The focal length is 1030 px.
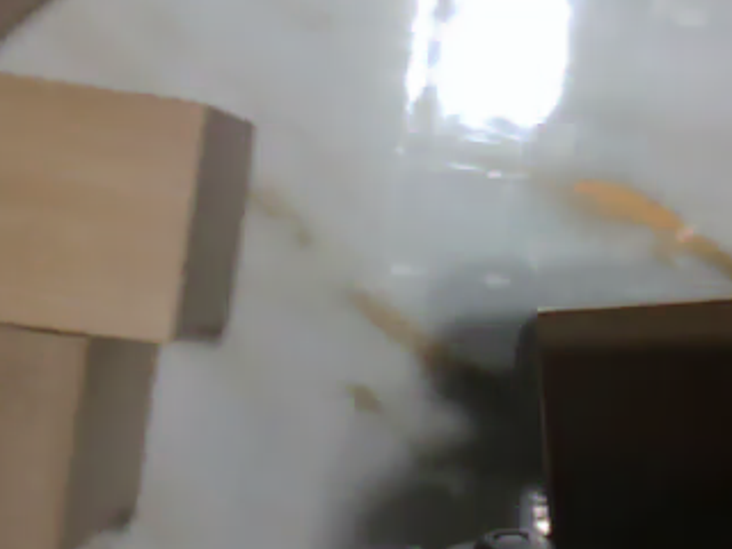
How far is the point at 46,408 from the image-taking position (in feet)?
0.872

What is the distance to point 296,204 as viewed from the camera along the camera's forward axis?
0.317 meters

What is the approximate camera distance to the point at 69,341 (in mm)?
265

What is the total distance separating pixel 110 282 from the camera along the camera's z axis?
264 millimetres

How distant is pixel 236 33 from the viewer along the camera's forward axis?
1.024ft

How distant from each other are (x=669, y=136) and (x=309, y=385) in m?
0.134

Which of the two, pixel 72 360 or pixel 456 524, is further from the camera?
pixel 456 524

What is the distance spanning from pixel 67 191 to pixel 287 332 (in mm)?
85

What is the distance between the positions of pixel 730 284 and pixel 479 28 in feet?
0.364

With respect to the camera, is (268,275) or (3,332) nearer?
(3,332)

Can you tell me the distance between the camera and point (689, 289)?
0.312 meters

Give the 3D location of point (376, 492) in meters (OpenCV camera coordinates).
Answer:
(0.003, 0.068, 0.325)

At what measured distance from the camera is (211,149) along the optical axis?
26.9cm

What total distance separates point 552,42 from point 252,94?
91mm

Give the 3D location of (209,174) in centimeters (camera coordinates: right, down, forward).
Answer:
(-3.9, -2.5, 27.1)

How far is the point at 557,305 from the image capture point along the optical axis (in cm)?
31.0

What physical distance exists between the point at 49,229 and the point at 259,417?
0.093 m

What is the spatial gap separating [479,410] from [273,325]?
0.068 meters

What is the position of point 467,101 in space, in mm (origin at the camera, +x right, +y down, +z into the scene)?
(30, -52, 310)

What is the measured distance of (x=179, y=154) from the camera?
0.852ft
